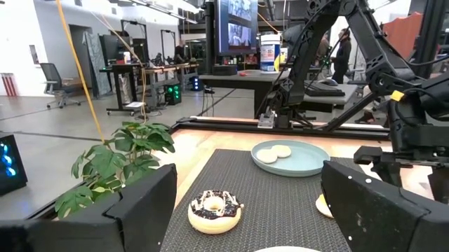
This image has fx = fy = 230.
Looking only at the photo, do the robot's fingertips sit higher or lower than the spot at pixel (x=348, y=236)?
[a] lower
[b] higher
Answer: b
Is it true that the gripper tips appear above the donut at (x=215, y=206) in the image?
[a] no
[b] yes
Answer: b
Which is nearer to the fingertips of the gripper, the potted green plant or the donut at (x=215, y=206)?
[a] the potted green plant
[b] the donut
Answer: b
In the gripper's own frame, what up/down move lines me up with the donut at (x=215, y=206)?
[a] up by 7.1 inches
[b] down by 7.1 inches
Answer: b
